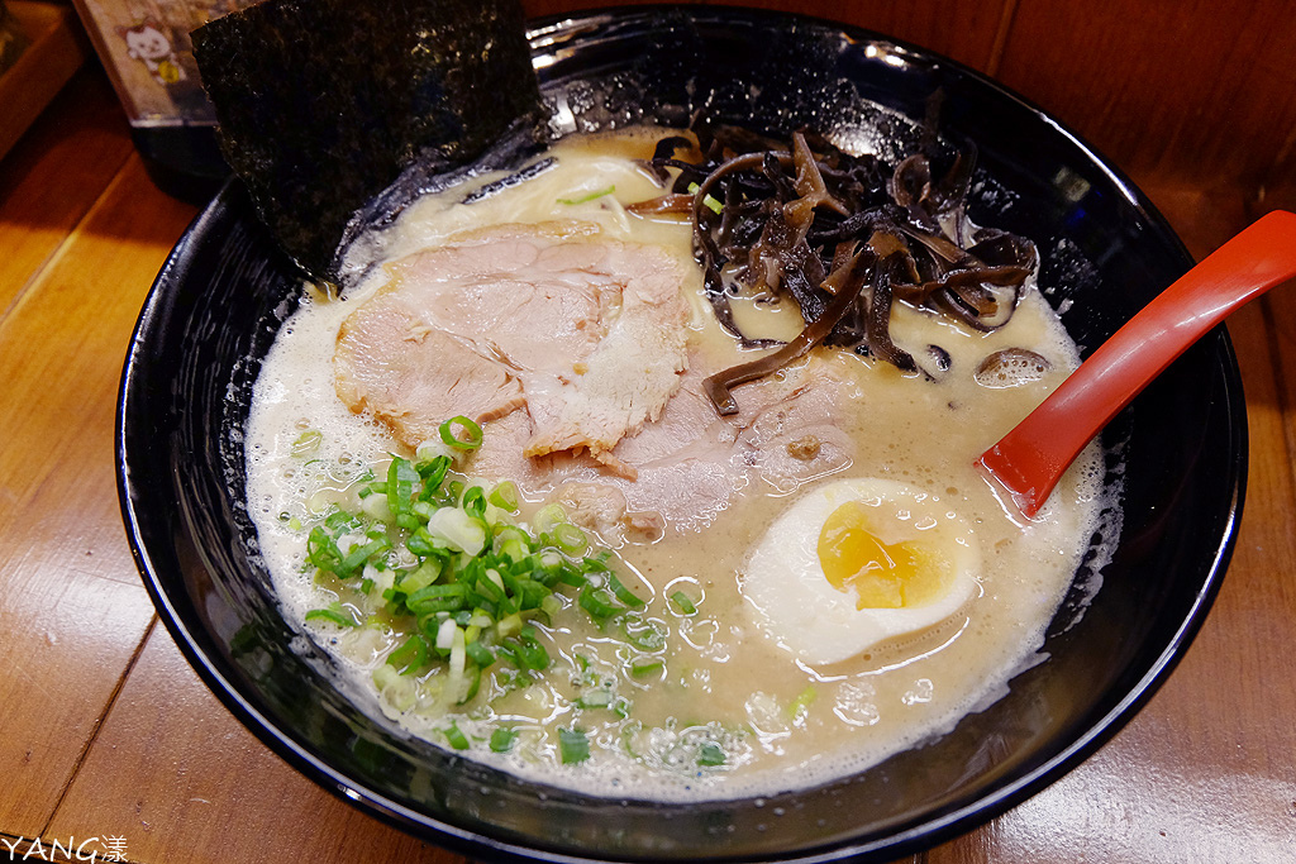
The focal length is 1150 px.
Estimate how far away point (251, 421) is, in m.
0.268
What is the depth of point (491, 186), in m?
0.326
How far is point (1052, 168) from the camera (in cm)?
29.8
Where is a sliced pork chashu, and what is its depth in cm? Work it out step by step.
Position in the image: (522, 337)
Endpoints: (337, 349), (685, 327)
Apparent size = √((685 − 337)² + (349 − 327)²) = 349 px
Real size ≈ 8.6 cm
Depth = focal length × real size ÷ apparent size = 1150 × 8.6 ÷ 349 = 28.3 cm
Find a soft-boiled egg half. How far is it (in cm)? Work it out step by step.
Position in the image: (859, 569)
Endpoints: (746, 597), (973, 538)
Apparent size = √((973 − 746)² + (597 − 538)²) = 235 px
Real size ≈ 5.0 cm
Depth = focal length × real size ÷ apparent size = 1150 × 5.0 ÷ 235 = 24.5 cm
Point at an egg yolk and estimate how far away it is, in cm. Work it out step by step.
Position in the image: (876, 562)
Endpoints: (819, 533), (938, 595)
Apparent size = √((938 − 819)² + (595 − 533)²) = 134 px
Real size ≈ 2.9 cm
Depth = focal length × real size ÷ apparent size = 1150 × 2.9 ÷ 134 = 24.9 cm
